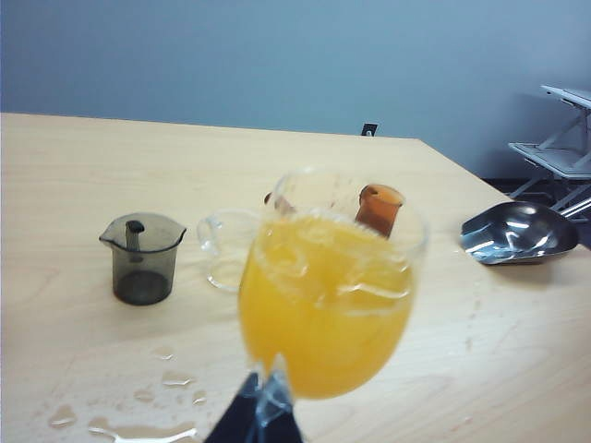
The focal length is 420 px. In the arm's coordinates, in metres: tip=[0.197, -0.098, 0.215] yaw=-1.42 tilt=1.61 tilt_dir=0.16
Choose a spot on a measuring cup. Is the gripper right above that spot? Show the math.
Measuring cup: pixel (142, 239)
Where the gripper would land: below the picture
Gap right in the picture ≈ -0.116 m
Gap up in the picture ≈ 0.262 m
Picture right, in the arm's axes = (cos(yaw), sin(yaw)) = (cos(-1.42), sin(-1.42)) = (0.150, -0.989)
Picture up, in the arm's axes = (-sin(yaw), cos(yaw)) = (0.989, 0.150)
Move = gap right × picture right + gap up × picture up = -0.116 × (0.150, -0.989) + 0.262 × (0.989, 0.150) = (0.242, 0.154) m
Goal = tip + move = (0.197, -0.098) + (0.242, 0.154) = (0.439, 0.056) m
Length of the move = √(0.242² + 0.154²) = 0.287 m
Lined up (within 0.02 m)? 0.287 ≥ 0.02, so no
